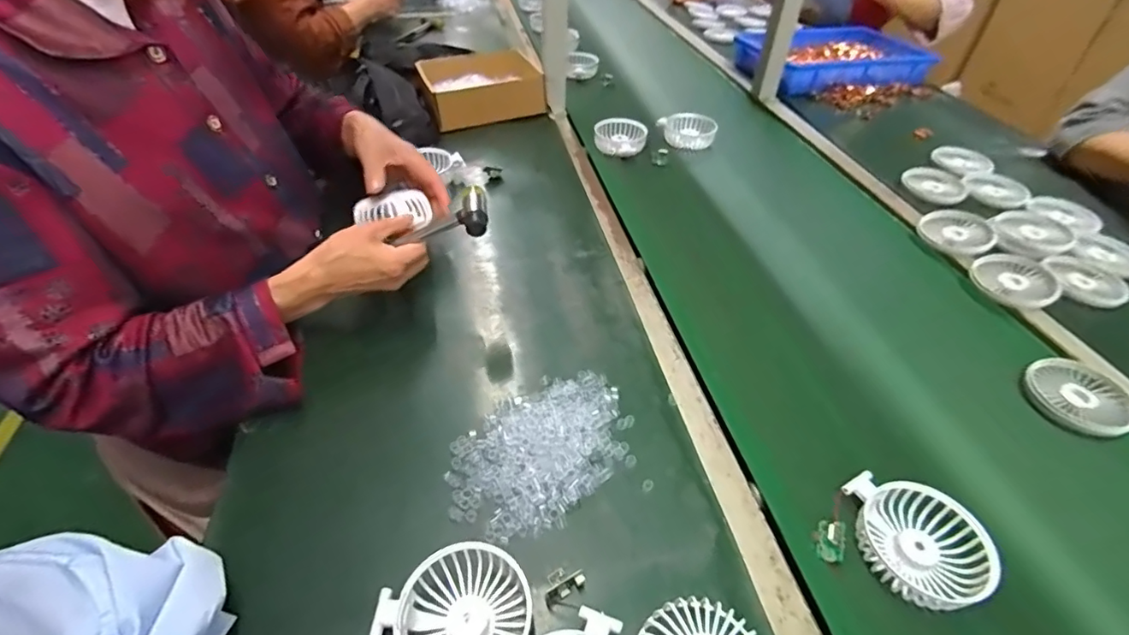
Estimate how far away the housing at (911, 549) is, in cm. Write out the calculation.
Endpoints: (855, 476), (981, 602)
True span ≈ 13.9 cm
Span in the image = √((981 - 855)² + (602 - 476)²) = 178 px
Focal length ≈ 520 px
Distance from the camera = focal length · true span / span in the image = 520 · 13.9 / 178 = 40.6 cm
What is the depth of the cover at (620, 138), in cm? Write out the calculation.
Endpoints: (593, 138), (647, 138)
True span ≈ 9.3 cm
Span in the image = 647 - 593 = 54 px
Distance from the camera = focal length · true span / span in the image = 520 · 9.3 / 54 = 89.6 cm
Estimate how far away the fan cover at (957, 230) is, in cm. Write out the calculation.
Endpoints: (917, 223), (997, 242)
True span ≈ 11.3 cm
Span in the image = √((997 - 917)² + (242 - 223)²) = 82 px
Distance from the camera = focal length · true span / span in the image = 520 · 11.3 / 82 = 71.7 cm
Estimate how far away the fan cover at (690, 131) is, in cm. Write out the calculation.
Endpoints: (655, 125), (717, 131)
True span ≈ 11.0 cm
Span in the image = √((717 - 655)² + (131 - 125)²) = 62 px
Distance from the camera = focal length · true span / span in the image = 520 · 11.0 / 62 = 92.3 cm
